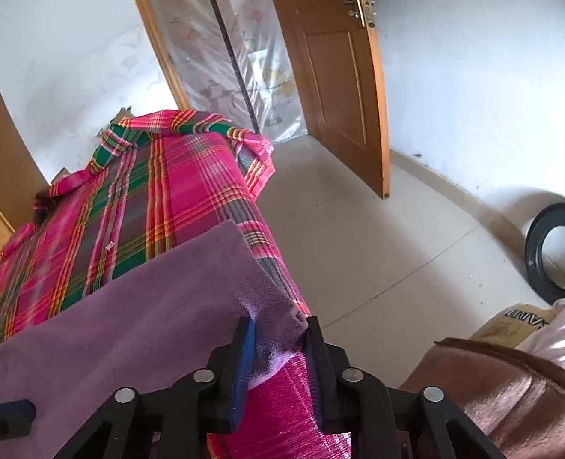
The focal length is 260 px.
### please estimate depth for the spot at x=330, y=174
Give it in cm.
152.0

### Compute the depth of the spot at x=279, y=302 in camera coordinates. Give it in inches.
4.7

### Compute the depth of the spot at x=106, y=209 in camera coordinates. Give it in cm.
31.3

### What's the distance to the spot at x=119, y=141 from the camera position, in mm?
477

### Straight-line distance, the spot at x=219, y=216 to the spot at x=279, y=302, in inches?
4.6

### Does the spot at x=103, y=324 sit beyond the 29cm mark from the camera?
No.

